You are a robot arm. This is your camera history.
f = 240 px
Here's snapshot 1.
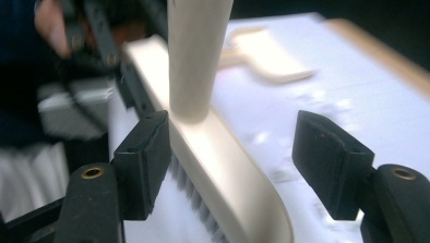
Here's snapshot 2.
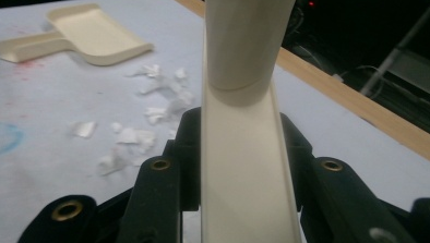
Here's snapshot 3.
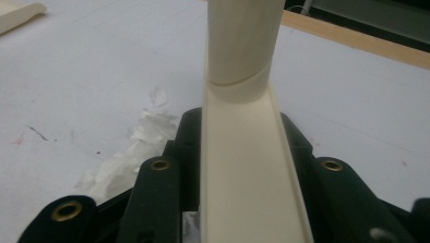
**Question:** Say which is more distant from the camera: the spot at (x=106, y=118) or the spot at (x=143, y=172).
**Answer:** The spot at (x=106, y=118).

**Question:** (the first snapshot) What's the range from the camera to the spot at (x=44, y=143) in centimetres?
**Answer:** Approx. 35.5 cm.

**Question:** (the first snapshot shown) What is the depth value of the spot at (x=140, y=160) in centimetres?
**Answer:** Approx. 6.9 cm.

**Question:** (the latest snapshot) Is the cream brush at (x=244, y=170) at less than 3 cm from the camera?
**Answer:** No.

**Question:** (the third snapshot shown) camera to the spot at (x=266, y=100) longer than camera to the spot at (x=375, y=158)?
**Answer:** No.

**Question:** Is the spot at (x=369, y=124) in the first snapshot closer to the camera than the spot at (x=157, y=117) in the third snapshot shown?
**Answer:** No.

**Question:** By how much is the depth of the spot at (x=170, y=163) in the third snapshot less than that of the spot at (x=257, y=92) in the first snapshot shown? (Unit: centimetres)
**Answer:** 30.1 cm.

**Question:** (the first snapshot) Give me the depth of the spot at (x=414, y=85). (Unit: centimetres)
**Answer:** Approx. 42.2 cm.

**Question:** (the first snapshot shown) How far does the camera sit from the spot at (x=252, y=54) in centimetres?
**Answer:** Approx. 45.1 cm.

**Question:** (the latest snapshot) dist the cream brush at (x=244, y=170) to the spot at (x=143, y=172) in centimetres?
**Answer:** Approx. 3.1 cm.

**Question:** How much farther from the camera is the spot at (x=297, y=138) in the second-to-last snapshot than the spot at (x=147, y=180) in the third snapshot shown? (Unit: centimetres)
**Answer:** 2.1 cm.

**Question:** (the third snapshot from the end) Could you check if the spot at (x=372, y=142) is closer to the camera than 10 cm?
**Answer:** No.

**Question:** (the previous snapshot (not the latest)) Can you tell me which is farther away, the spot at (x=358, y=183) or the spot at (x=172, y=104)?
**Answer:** The spot at (x=172, y=104).

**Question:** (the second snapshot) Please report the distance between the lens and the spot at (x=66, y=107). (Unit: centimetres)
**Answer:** Approx. 27.9 cm.

